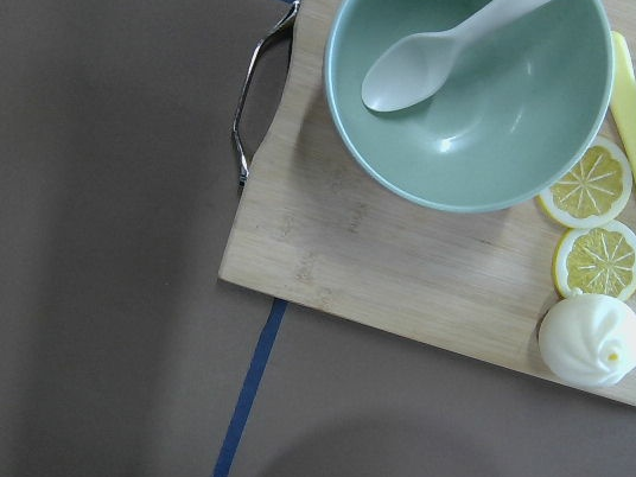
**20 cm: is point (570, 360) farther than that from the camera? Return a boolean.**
True

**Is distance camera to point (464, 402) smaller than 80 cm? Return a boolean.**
True

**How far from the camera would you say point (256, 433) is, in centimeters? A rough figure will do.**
36 cm.

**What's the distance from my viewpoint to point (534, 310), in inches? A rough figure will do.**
14 in.

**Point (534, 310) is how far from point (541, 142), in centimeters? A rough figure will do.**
12 cm.

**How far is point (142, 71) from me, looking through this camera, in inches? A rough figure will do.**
13 in.

